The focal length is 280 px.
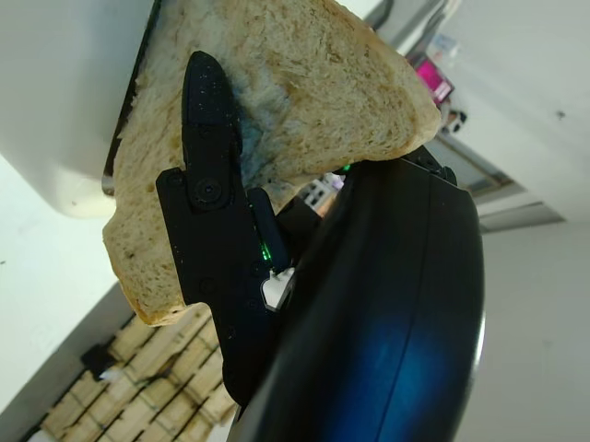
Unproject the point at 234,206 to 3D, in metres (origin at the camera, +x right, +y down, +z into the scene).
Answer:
(-0.014, -0.003, 0.076)

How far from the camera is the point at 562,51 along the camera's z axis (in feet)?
5.417

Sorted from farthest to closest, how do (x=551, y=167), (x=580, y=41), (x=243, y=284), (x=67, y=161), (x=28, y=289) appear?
(x=551, y=167) → (x=580, y=41) → (x=28, y=289) → (x=67, y=161) → (x=243, y=284)

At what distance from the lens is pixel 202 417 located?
2579 mm

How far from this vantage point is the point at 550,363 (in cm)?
201.2

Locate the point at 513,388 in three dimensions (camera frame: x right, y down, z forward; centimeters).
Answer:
(174.1, 131.0, 208.5)

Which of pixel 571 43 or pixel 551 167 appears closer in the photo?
pixel 571 43

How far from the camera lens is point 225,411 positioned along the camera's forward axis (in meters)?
2.676

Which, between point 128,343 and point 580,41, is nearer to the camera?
point 580,41

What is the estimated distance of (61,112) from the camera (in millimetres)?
106

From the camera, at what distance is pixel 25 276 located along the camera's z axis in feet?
1.200

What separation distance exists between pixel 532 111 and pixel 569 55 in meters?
0.520

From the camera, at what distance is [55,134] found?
0.363 ft

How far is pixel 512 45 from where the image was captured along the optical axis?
1.814 m

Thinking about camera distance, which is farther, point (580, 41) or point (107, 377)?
point (107, 377)

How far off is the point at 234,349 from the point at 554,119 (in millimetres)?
2933

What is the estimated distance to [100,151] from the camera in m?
0.123

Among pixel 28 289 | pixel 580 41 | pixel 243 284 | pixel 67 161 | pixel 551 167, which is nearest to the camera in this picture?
pixel 243 284

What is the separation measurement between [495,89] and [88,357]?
453.7cm

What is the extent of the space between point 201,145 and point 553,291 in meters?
3.314

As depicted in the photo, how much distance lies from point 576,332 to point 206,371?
317.8 cm

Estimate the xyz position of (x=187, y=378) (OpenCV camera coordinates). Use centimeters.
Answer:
(-100.2, 162.0, 278.3)

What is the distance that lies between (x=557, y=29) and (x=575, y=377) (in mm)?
2274
